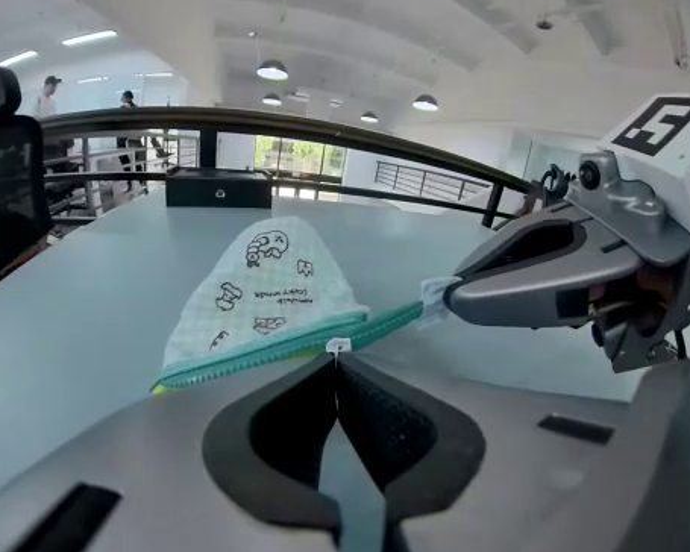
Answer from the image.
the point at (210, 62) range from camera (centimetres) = 317.1
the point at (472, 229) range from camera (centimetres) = 73.7
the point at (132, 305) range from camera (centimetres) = 17.9
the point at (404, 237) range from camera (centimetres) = 51.7
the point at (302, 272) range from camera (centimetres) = 21.5
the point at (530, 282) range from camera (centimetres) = 9.9
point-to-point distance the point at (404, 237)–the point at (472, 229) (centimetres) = 38.6
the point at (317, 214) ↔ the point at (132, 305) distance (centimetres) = 44.6
